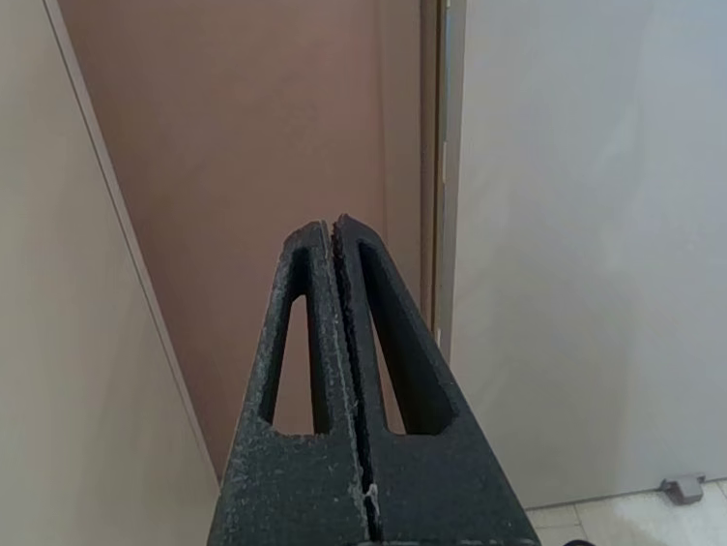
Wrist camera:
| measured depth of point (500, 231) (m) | 0.594 |
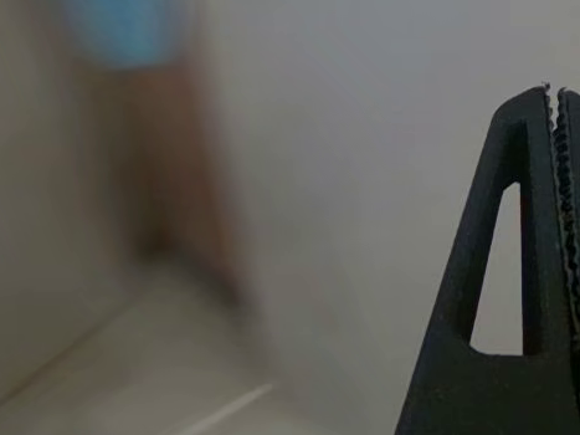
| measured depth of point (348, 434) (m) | 1.033 |
